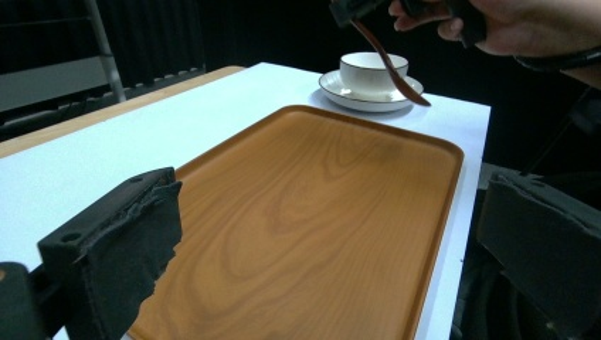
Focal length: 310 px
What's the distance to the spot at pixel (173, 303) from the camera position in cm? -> 21.4 cm
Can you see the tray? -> Yes
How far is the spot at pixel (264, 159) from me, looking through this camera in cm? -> 37.7 cm
